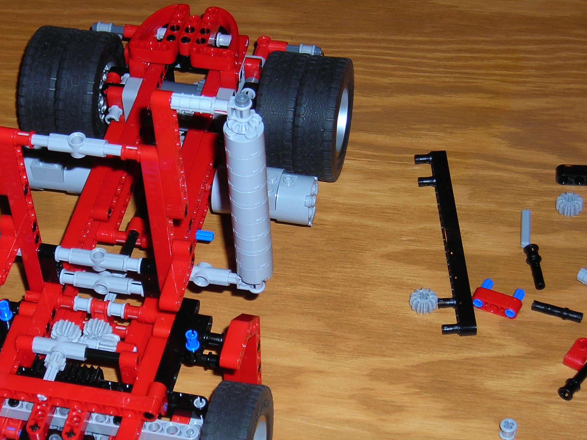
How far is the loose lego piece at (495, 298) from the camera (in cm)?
80.1
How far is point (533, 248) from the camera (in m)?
0.81
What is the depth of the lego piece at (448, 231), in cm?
82.7
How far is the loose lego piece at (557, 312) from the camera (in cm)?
79.2
